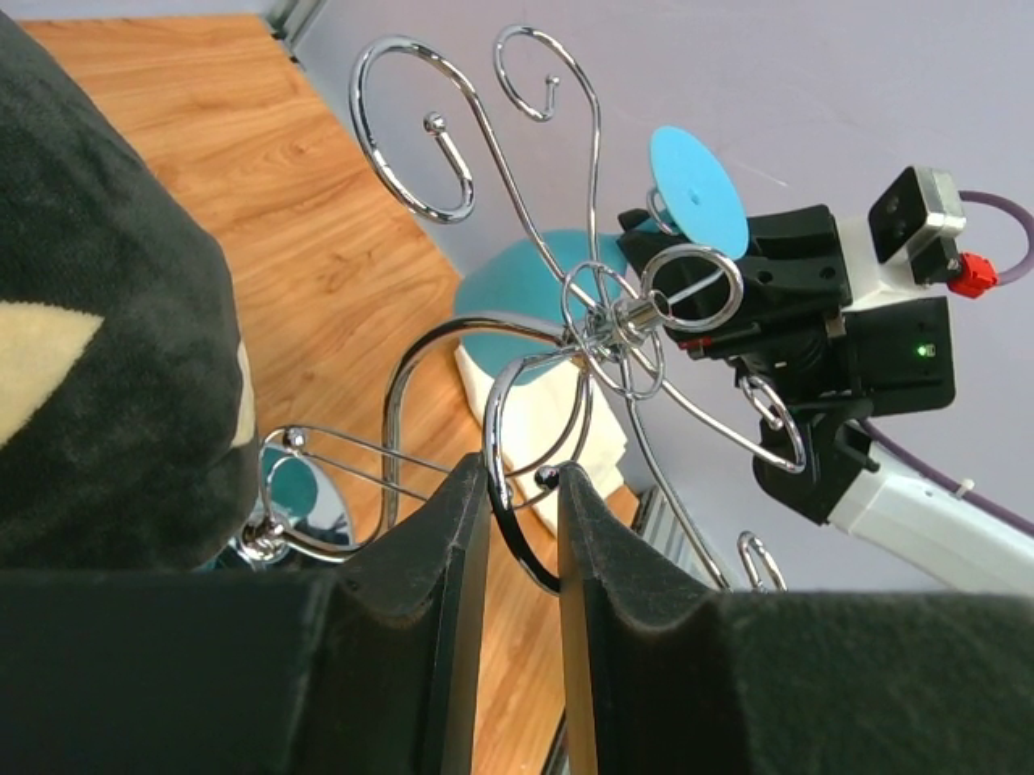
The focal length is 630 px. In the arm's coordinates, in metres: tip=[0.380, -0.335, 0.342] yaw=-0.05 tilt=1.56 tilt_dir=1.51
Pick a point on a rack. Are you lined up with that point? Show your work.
Rack: pixel (622, 315)
Where the gripper would land if lowered vertically: (120, 698)
Offset right in the picture ≈ 0.047 m
Offset up in the picture ≈ 0.087 m
Picture right, in the arm's axes = (cos(yaw), sin(yaw)) = (cos(-0.05), sin(-0.05)) = (0.999, -0.050)
Picture up, in the arm's axes = (-sin(yaw), cos(yaw)) = (0.050, 0.999)
Move = offset right × picture right + offset up × picture up = 0.047 × (0.999, -0.050) + 0.087 × (0.050, 0.999) = (0.051, 0.085) m
New position = tip + move = (0.380, -0.335) + (0.051, 0.085) = (0.431, -0.250) m
Length of the move = √(0.051² + 0.085²) = 0.099 m
Lined up (within 0.02 m)? 0.099 ≥ 0.02, so no
